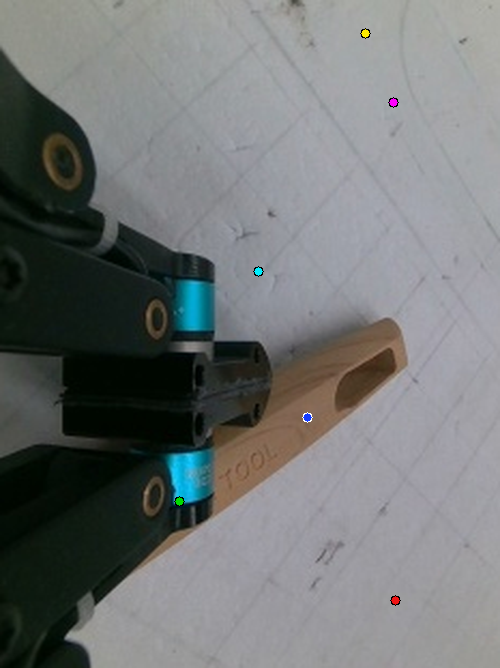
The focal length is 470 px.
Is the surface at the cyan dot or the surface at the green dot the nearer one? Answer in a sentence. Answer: The surface at the green dot is nearer.
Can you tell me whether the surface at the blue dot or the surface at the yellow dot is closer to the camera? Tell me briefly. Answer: The surface at the blue dot, I think.
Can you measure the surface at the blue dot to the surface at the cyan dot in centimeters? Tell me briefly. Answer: About 3.9 centimeters, straight-line.
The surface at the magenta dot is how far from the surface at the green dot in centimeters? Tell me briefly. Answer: Straight line: 11.9 centimeters.
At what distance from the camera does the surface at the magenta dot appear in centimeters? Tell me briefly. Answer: About 13.0 centimeters from the camera.
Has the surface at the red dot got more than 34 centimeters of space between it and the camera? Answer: Nope
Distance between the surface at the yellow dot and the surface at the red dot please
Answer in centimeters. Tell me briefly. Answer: 16.7 centimeters or so.
